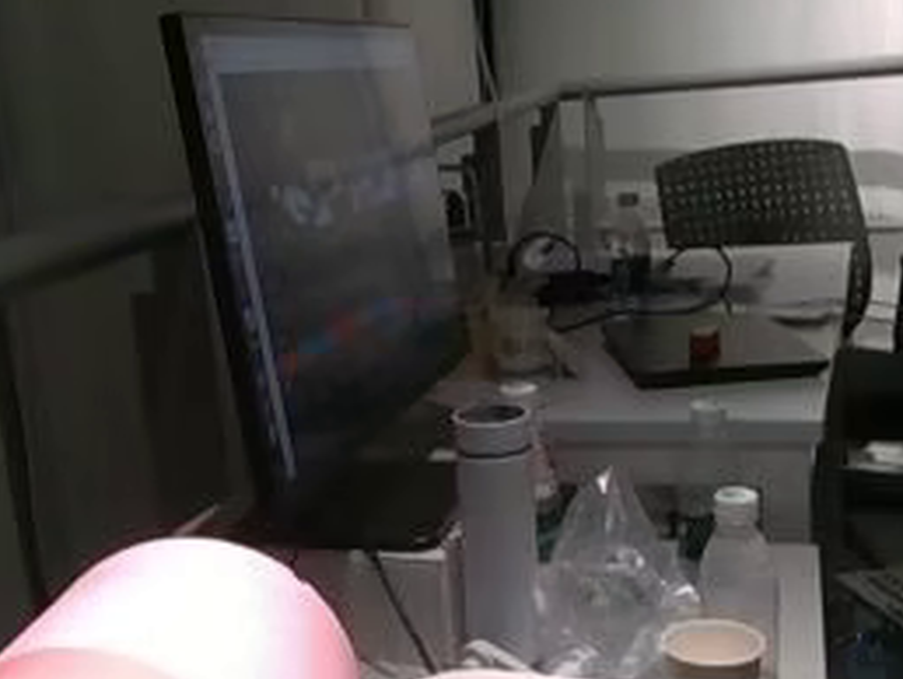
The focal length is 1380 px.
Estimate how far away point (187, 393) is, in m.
1.349
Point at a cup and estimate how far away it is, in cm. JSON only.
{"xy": [712, 656], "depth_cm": 98.1}
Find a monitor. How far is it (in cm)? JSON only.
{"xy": [302, 113], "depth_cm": 116.1}
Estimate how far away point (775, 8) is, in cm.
290.8
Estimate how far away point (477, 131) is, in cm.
268.5
